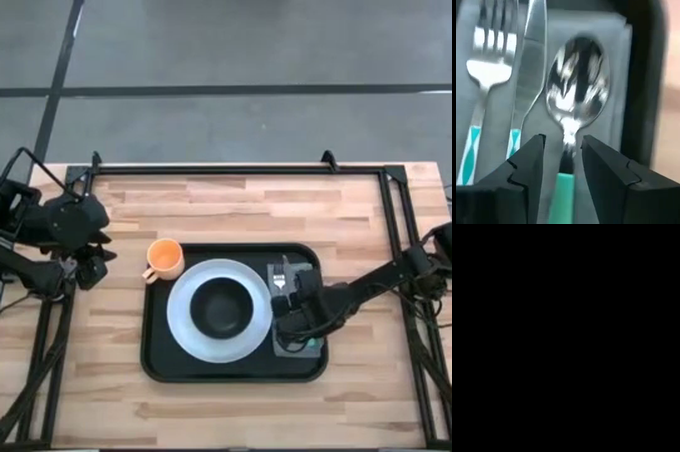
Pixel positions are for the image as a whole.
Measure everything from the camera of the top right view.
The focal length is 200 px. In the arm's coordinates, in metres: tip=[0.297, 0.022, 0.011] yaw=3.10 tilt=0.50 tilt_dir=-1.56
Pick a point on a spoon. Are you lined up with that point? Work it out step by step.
Spoon: at (576, 84)
Where the gripper would land: (565, 144)
Error right in the image ≈ 0.007 m
Error up in the image ≈ 0.037 m
Image right, in the arm's axes = (cos(yaw), sin(yaw)) = (cos(3.10), sin(3.10)) = (-0.999, 0.042)
Image up, in the arm's axes = (-sin(yaw), cos(yaw)) = (-0.042, -0.999)
Move = error right × image right + error up × image up = 0.007 × (-0.999, 0.042) + 0.037 × (-0.042, -0.999) = (-0.009, -0.037) m
New position = tip + move = (0.297, 0.022) + (-0.009, -0.037) = (0.288, -0.015) m
Length of the move = √((-0.009)² + (-0.037)²) = 0.038 m
Lined up (within 0.02 m)? 0.038 ≥ 0.02, so no
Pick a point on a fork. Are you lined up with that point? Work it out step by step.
Fork: at (489, 56)
Where the gripper would land: (565, 144)
Error right in the image ≈ -0.050 m
Error up in the image ≈ 0.057 m
Image right, in the arm's axes = (cos(yaw), sin(yaw)) = (cos(3.10), sin(3.10)) = (-0.999, 0.042)
Image up, in the arm's axes = (-sin(yaw), cos(yaw)) = (-0.042, -0.999)
Move = error right × image right + error up × image up = -0.050 × (-0.999, 0.042) + 0.057 × (-0.042, -0.999) = (0.048, -0.059) m
New position = tip + move = (0.297, 0.022) + (0.048, -0.059) = (0.345, -0.037) m
Length of the move = √(0.048² + (-0.059)²) = 0.076 m
Lined up (within 0.02 m)? 0.076 ≥ 0.02, so no
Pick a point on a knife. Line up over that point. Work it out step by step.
Knife: at (530, 62)
Where the gripper would land: (565, 144)
Error right in the image ≈ -0.022 m
Error up in the image ≈ 0.053 m
Image right, in the arm's axes = (cos(yaw), sin(yaw)) = (cos(3.10), sin(3.10)) = (-0.999, 0.042)
Image up, in the arm's axes = (-sin(yaw), cos(yaw)) = (-0.042, -0.999)
Move = error right × image right + error up × image up = -0.022 × (-0.999, 0.042) + 0.053 × (-0.042, -0.999) = (0.020, -0.054) m
New position = tip + move = (0.297, 0.022) + (0.020, -0.054) = (0.317, -0.032) m
Length of the move = √(0.020² + (-0.054)²) = 0.058 m
Lined up to begin with (within 0.02 m)? 0.058 ≥ 0.02, so no
